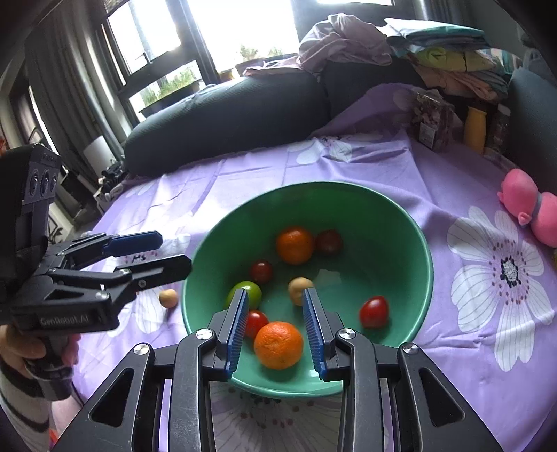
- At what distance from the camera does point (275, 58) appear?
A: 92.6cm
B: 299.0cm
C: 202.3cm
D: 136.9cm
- A
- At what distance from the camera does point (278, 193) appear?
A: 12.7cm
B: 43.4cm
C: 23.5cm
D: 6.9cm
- C
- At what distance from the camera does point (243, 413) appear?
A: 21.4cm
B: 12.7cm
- B
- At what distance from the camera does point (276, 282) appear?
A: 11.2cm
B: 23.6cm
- B
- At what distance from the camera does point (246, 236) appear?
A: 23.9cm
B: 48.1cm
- A
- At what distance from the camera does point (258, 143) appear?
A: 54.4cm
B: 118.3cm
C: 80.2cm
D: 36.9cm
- A
